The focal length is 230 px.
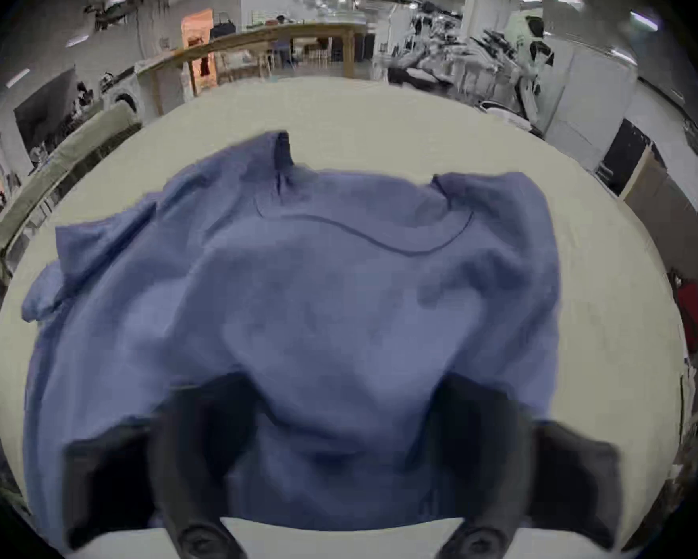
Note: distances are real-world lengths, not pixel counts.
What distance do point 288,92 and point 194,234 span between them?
513 millimetres

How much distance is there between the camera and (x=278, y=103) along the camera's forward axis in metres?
0.38

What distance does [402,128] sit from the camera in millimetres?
312

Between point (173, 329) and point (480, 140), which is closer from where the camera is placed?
point (173, 329)

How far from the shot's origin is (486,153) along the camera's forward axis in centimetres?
30.4

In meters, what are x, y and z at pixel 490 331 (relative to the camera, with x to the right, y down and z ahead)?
(0.110, 0.040, 0.151)

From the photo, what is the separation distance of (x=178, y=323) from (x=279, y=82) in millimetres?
816

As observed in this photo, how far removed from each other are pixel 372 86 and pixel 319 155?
0.56 metres

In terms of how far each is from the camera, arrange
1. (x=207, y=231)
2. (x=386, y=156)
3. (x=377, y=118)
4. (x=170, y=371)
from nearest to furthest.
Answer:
(x=170, y=371) < (x=207, y=231) < (x=386, y=156) < (x=377, y=118)

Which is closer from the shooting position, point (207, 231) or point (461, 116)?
point (207, 231)

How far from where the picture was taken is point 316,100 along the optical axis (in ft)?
1.27

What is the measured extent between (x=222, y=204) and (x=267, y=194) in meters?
0.04

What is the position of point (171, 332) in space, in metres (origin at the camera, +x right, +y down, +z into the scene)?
(-0.136, 0.042, 0.135)

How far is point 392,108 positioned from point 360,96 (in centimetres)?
11.6

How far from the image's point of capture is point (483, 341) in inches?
5.83

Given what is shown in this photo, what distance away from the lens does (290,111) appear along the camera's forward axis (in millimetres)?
338

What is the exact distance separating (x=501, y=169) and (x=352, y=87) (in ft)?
1.63

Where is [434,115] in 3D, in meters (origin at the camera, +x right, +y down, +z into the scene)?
(0.193, -0.363, 0.393)

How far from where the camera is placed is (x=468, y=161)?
267 millimetres

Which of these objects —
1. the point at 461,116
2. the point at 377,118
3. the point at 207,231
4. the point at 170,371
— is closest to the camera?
the point at 170,371

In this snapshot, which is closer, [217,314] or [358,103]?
[217,314]

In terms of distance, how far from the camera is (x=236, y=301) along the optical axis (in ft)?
0.50

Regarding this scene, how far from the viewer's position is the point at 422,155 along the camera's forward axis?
0.26 metres
